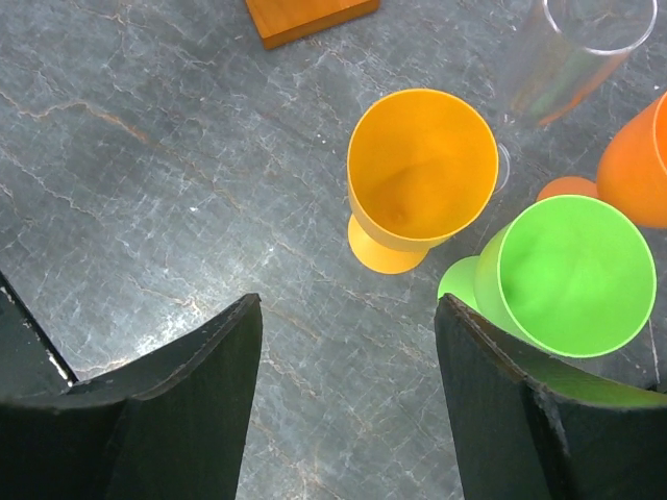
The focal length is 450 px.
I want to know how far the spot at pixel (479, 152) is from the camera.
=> Depth: 25.3 centimeters.
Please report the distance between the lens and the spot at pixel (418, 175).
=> I'd estimate 32.0 centimeters.
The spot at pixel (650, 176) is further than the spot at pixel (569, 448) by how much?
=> About 18.8 centimeters further away.
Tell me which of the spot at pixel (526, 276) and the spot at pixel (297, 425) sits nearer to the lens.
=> The spot at pixel (526, 276) is in front.
